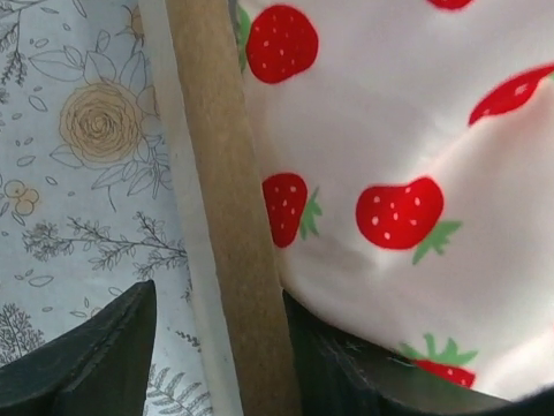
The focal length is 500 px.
Prompt: Can you tell how far the point at [309, 368] is from the camera? Use cm.
Response: 10.5

Prompt: what is distance of the point at [89, 4] to the camera
Use cm.
Response: 23.4

Prompt: Is the point at [302, 218] more distant from the camera than 30 cm?
Response: no

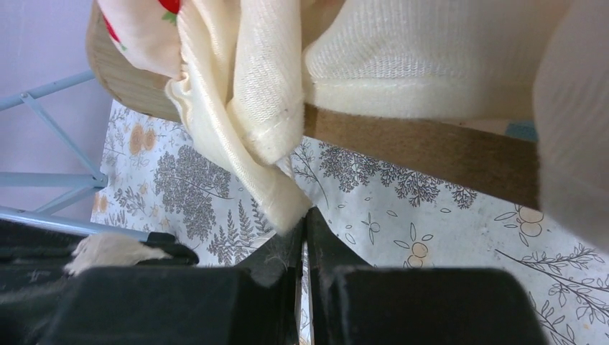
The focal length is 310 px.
Prompt: Can you tell how far the point at [319, 85] is from the camera? Use cm.
Response: 8.1

Prompt: what is distance of the point at [282, 188] to the camera
Use cm.
Response: 10.3

Prompt: Is the point at [475, 300] more distant from the camera than 6 cm?
Response: no

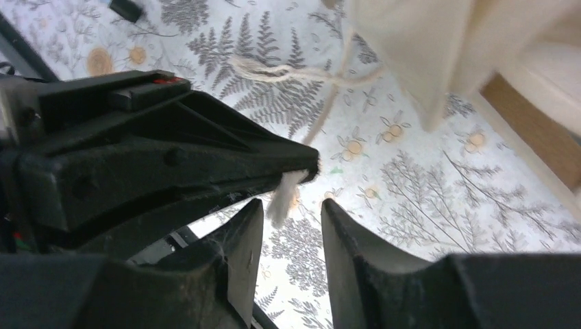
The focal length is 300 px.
Prompt: Can you tell how far the point at [412, 125] is from the camera? Use cm.
Response: 24.1

Prompt: what is distance of the point at [568, 118] to the camera
Use cm.
Response: 11.0

Prompt: Is the point at [411, 120] more distant from the camera than 11 cm?
Response: yes

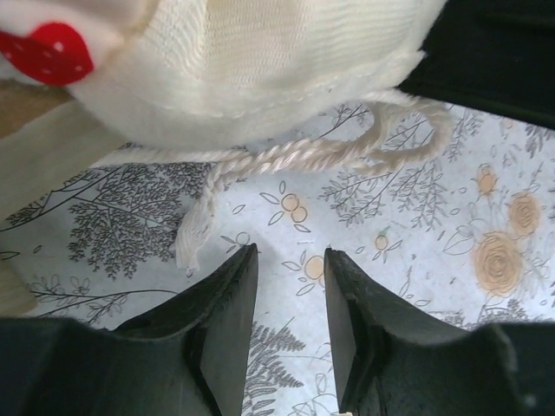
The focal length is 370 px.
Prompt: Can you tell how far the point at [336, 311] is from the camera? Use cm.
Response: 11.4

Prompt: what is distance of the point at [91, 244] to the camera
Use cm.
Response: 16.9

Prompt: Is the point at [503, 274] more distant from the camera than 10 cm?
Response: yes

